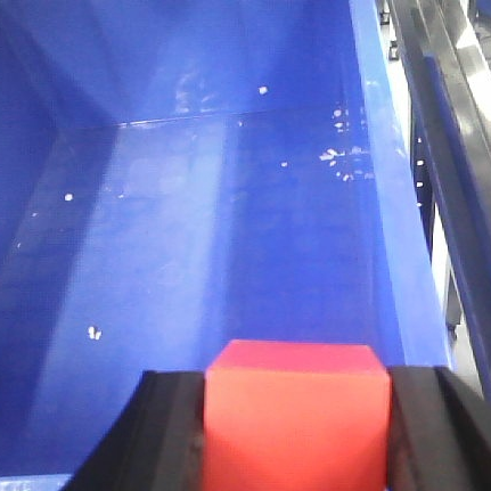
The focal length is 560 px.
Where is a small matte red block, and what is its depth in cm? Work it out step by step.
Pixel: (297, 412)
Endpoints: (206, 443), (386, 446)
Size in the image = sqrt((386 - 206)**2 + (446 - 443)**2) = 180 px
True size ~ 3.2 cm
Depth = focal length * true size / size in the image = 560 * 3.2 / 180 = 10.0 cm
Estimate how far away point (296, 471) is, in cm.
9.9
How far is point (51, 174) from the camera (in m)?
0.558
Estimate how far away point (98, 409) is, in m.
0.390
